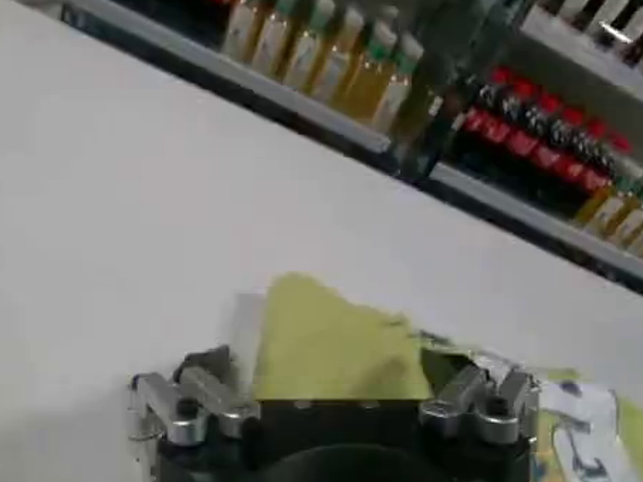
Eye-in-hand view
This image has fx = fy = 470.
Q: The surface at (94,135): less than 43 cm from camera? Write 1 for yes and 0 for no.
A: 1
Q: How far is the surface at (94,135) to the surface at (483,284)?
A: approx. 360 mm
